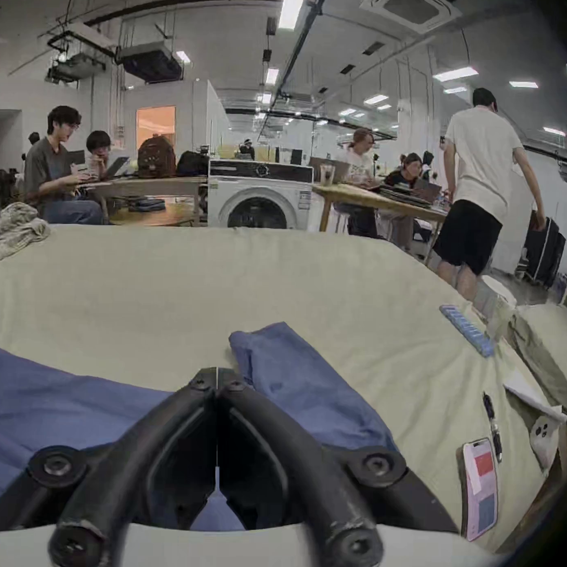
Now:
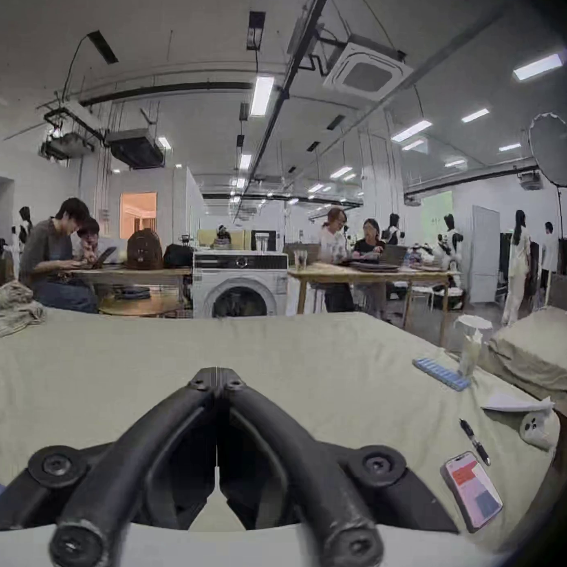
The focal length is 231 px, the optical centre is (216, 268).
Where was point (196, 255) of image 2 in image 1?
[212, 162]
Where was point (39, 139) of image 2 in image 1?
[45, 66]
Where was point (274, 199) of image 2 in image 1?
[302, 118]
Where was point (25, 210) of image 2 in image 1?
[34, 136]
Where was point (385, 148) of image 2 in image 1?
[425, 85]
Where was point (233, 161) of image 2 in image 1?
[259, 76]
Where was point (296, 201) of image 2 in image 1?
[325, 123]
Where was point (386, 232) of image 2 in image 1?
[418, 170]
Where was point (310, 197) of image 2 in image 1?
[341, 120]
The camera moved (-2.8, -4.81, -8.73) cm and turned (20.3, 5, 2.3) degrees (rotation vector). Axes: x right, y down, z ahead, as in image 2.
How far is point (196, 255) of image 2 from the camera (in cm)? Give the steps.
In image 1: (212, 162)
Lens distortion: too large to triangulate
Estimated depth ≈ 139.3 cm
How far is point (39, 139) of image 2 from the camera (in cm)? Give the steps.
In image 1: (45, 66)
Lens distortion: too large to triangulate
Estimated depth ≈ 415.5 cm
